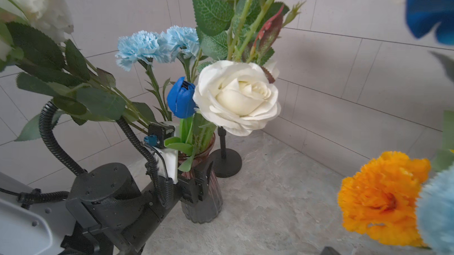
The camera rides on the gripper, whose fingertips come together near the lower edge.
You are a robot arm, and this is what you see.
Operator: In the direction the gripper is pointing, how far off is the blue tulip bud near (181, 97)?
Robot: Approximately 14.0 cm
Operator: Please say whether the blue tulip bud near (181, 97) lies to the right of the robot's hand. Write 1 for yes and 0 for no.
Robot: 0
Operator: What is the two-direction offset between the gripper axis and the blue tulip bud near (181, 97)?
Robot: 5.2 cm to the left, then 4.0 cm up
